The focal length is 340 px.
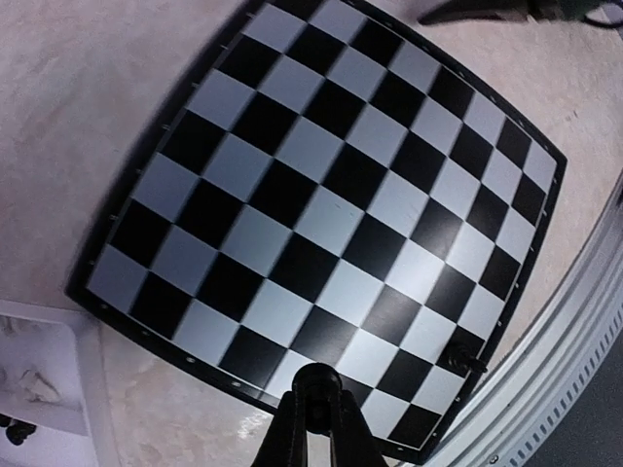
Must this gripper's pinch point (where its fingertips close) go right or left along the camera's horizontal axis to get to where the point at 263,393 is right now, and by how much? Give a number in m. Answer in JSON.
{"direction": "left", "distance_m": 0.032}

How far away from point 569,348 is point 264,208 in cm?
30.6

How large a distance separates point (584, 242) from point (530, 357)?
12.2 centimetres

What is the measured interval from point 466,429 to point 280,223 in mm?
227

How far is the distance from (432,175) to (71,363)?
0.28 meters

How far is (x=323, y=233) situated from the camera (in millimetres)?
202

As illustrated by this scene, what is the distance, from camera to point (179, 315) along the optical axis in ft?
0.62

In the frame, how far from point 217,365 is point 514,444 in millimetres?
278

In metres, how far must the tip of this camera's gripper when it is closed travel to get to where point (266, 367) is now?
0.11

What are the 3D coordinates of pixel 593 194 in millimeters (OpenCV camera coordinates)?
(279, -40, 261)

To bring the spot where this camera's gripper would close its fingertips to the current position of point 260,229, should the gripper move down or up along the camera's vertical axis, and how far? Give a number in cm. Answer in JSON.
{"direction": "up", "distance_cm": 5.4}

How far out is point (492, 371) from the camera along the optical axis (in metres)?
0.24

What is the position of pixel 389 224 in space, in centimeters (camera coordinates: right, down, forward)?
(4.8, -0.6, 20.8)

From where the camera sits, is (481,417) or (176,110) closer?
(176,110)

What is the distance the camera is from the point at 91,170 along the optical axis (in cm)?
19.6

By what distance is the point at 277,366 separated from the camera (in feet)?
0.65

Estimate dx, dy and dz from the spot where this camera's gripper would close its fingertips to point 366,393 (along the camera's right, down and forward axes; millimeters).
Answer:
(34, 53, 111)

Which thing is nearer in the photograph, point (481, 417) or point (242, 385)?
point (242, 385)

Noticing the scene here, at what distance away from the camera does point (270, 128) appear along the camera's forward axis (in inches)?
7.80

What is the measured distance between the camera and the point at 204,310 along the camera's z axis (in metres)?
0.19

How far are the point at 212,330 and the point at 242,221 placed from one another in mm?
67

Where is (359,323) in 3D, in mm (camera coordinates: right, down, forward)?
(29, 55, 205)

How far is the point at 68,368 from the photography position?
19.0 centimetres

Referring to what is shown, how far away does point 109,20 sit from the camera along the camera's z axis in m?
0.20
